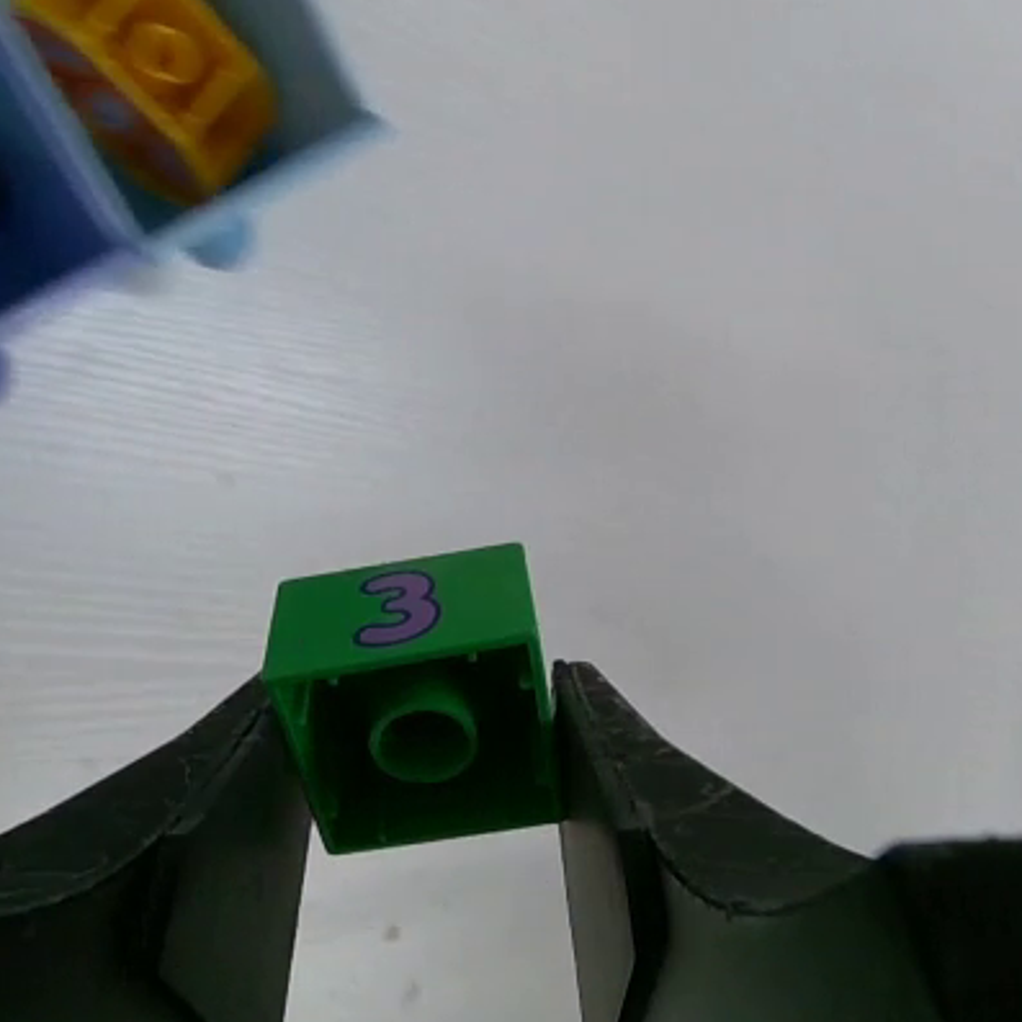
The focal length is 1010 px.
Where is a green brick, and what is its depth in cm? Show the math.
Position in the image: (402, 670)
Endpoints: (386, 563), (432, 840)
Size in pixels = √((432 - 386)² + (840 - 563)²) = 281 px
Actual size ≈ 3.7 cm
Depth = focal length × actual size / size in pixels = 1010 × 3.7 / 281 = 13.3 cm
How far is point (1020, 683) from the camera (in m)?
0.641
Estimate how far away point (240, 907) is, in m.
0.097
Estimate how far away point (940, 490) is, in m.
0.564
